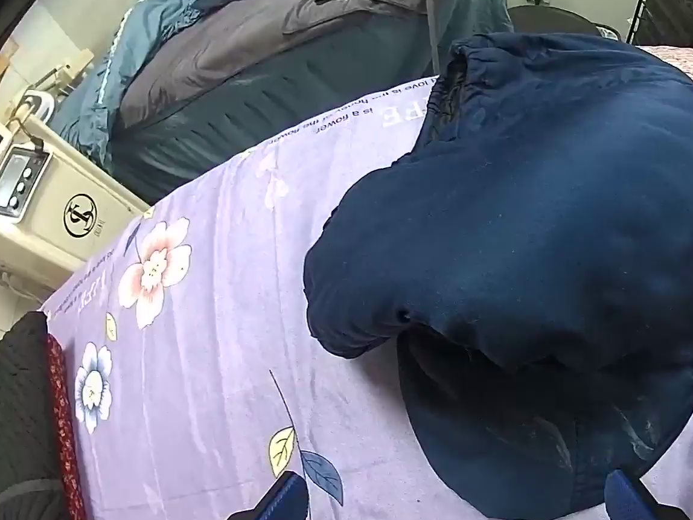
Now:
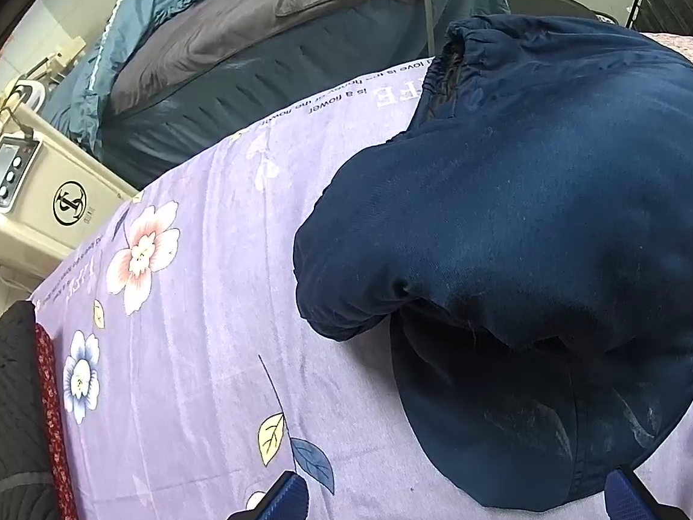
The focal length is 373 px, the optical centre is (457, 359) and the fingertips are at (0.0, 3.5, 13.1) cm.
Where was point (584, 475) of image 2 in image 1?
[585, 486]
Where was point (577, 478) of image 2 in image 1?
[578, 490]
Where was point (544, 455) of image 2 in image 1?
[546, 467]
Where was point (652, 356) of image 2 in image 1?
[650, 371]
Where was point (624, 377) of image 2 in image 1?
[623, 391]
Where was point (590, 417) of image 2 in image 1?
[589, 431]
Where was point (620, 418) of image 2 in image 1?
[619, 432]
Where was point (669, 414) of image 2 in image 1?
[668, 427]
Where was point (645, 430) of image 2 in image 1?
[643, 443]
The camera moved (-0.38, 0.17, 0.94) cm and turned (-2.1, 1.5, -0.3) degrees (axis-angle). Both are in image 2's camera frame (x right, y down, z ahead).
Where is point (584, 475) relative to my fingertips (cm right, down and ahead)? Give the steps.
Match in image 1: (585, 486)
Lens distortion: too large to triangulate
Estimated depth: about 23.6 cm
Right of the camera: about 8.6 cm
Down from the camera: about 7.9 cm
From the fingertips = (right, down, depth) - fingertips = (8.6, 7.9, 23.6) - (0.0, 3.5, 13.1) = (8.6, 4.4, 10.5) cm
Would closing now pinch that exact spot? no
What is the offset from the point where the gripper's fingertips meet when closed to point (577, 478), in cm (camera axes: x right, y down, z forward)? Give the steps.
Match in image 1: (578, 490)
Lens distortion: too large to triangulate
Estimated depth: about 23.8 cm
Right of the camera: about 8.2 cm
Down from the camera: about 8.2 cm
From the fingertips = (right, down, depth) - fingertips = (8.2, 8.2, 23.8) - (0.0, 3.5, 13.1) = (8.2, 4.7, 10.7) cm
Would closing now pinch that exact spot? no
